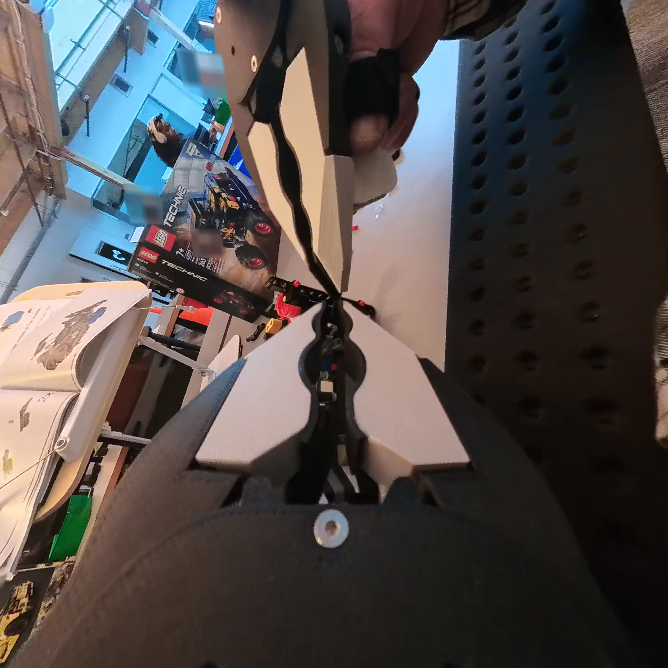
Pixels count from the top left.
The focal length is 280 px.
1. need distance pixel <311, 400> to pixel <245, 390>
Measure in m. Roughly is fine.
0.02m or so.
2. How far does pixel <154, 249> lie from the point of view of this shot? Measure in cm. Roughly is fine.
Around 36cm.
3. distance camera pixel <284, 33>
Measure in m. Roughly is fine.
Looks like 0.12m.
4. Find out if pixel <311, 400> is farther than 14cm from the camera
no
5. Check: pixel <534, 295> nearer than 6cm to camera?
no
